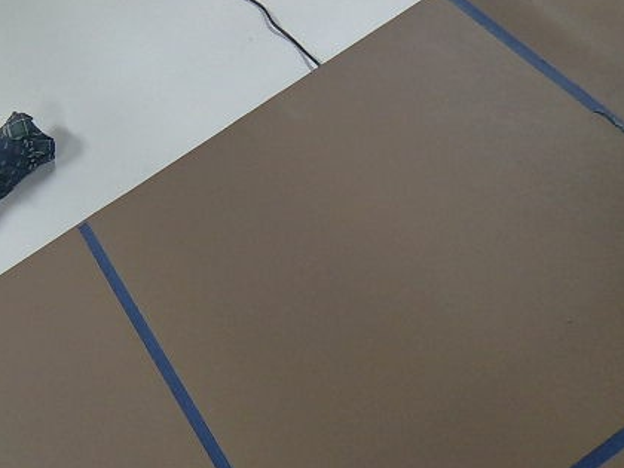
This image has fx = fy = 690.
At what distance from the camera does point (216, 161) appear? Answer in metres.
0.620 m
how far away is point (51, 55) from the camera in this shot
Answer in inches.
34.7 in
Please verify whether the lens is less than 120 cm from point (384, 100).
Yes
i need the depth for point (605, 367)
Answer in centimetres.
47.3 cm
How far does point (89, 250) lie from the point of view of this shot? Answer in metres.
0.595 m
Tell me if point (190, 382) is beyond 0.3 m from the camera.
Yes
